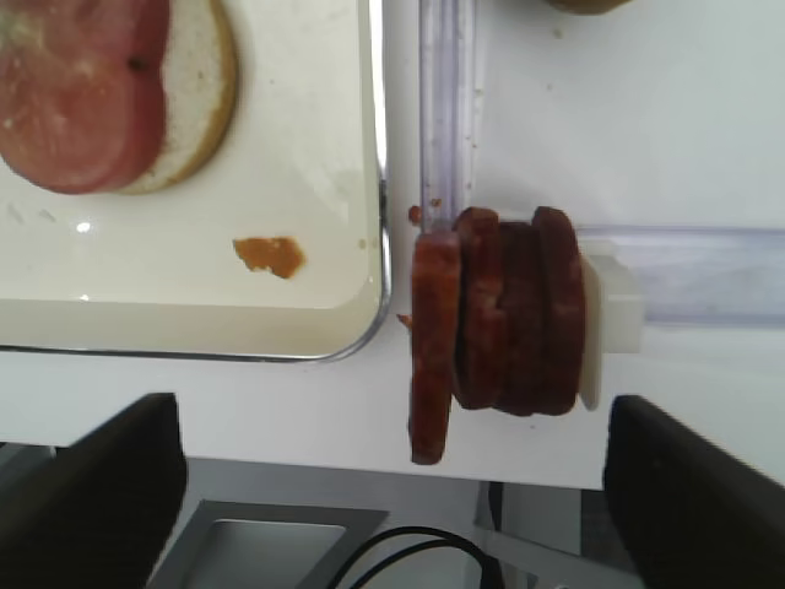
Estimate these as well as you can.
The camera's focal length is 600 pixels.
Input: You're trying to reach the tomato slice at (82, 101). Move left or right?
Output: left
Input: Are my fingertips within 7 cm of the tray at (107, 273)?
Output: no
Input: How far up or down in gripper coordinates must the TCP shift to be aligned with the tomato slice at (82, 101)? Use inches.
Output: up: 2.2 in
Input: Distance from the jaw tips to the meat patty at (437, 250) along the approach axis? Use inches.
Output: about 1.7 in
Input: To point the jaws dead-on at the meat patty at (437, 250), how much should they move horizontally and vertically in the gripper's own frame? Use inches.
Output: right: 0.4 in and up: 1.0 in
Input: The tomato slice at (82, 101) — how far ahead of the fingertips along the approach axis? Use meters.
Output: about 0.095 m
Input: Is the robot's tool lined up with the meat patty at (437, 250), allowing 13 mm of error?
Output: no
